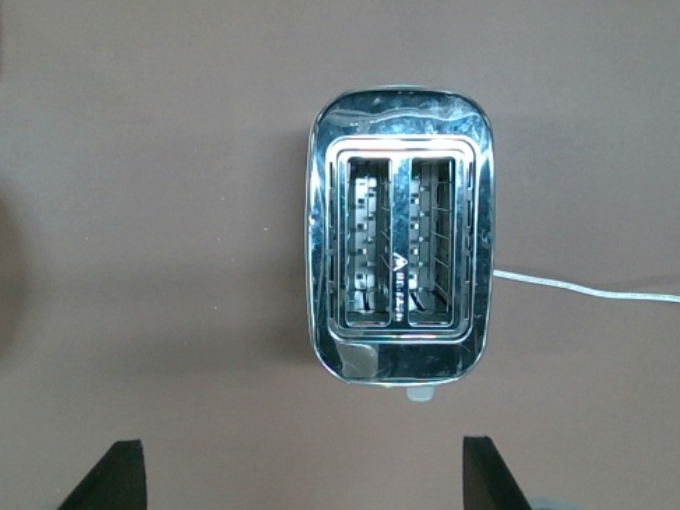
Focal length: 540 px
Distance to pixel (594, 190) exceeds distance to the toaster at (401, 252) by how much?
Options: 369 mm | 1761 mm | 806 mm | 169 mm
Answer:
169 mm
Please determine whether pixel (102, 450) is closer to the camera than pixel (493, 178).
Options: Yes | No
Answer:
No
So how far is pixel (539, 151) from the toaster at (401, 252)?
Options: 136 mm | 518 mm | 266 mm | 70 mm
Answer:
266 mm
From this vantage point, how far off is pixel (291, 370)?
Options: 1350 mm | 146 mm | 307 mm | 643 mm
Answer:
643 mm
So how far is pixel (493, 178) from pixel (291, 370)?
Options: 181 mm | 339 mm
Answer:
339 mm
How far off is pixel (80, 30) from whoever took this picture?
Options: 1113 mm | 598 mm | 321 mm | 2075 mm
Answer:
598 mm
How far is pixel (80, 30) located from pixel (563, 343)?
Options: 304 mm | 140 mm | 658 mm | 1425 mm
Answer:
658 mm
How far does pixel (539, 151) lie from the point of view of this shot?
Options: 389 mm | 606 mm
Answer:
606 mm
